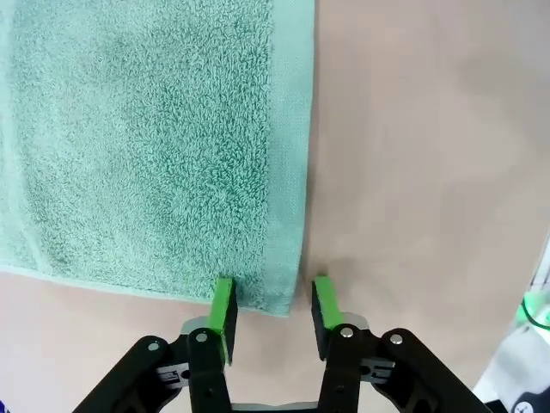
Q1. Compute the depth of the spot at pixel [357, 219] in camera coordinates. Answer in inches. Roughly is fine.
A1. approximately 6 in

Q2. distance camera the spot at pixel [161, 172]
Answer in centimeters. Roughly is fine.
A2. approximately 14 cm

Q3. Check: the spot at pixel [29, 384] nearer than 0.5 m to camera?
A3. yes

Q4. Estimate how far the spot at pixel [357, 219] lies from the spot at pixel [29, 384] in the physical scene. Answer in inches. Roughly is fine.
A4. approximately 15 in

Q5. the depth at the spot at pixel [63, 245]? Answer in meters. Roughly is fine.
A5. approximately 0.16 m

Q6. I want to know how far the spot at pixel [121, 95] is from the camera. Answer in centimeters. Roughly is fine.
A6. approximately 12 cm

